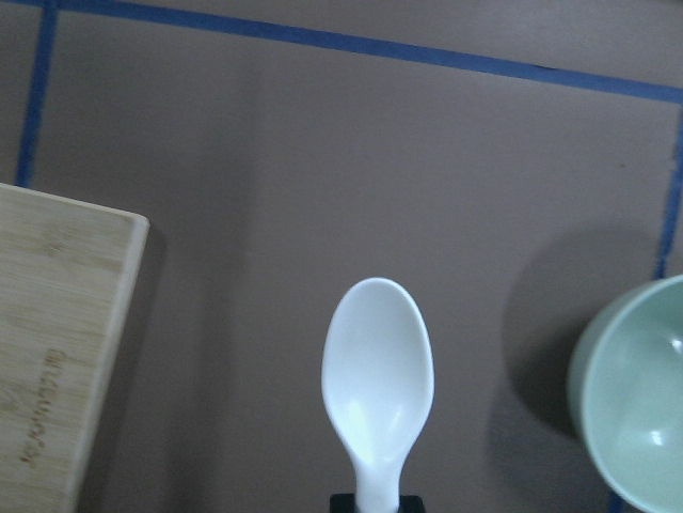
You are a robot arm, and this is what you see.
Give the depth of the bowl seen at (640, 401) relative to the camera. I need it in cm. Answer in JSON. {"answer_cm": 30.7}
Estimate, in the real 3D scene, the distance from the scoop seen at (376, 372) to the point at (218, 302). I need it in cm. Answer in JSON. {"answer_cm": 17.2}
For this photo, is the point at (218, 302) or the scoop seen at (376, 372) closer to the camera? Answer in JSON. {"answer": "scoop seen at (376, 372)"}
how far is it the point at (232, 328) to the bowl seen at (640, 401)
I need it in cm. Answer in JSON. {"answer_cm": 25.7}
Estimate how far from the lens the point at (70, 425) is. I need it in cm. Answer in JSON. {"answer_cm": 28.2}
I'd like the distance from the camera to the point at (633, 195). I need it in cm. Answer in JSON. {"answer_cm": 31.2}
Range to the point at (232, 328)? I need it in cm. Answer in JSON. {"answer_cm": 30.3}
